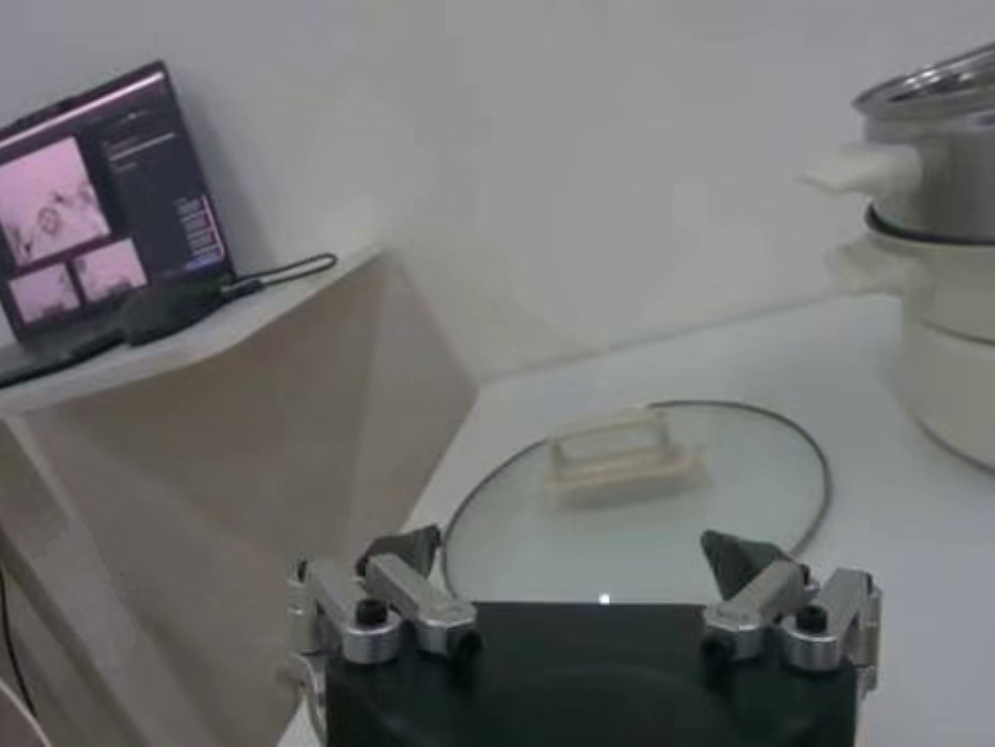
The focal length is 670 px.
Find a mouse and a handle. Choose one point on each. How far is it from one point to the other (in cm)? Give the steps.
Mouse: at (167, 307), depth ~ 57.0 cm
Handle: at (876, 169), depth ~ 35.1 cm
Gap in the image plane ~ 50.3 cm
Depth gap = 57.0 - 35.1 = 21.9 cm
Straight-line distance = sqrt(gap in the image plane**2 + depth gap**2) = sqrt(50.3**2 + 21.9**2) = 54.9 cm
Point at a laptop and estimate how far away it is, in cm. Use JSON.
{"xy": [82, 193], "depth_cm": 81.0}
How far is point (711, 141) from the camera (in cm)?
69.6
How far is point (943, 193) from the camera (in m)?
0.335
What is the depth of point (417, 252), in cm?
80.1
